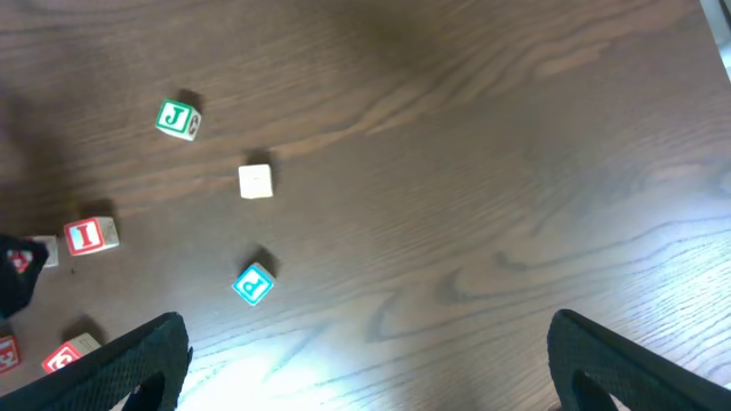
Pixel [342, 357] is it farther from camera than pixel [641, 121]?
No

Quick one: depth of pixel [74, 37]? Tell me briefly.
Close to 386 mm.

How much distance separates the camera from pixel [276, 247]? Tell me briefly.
Around 403 mm.

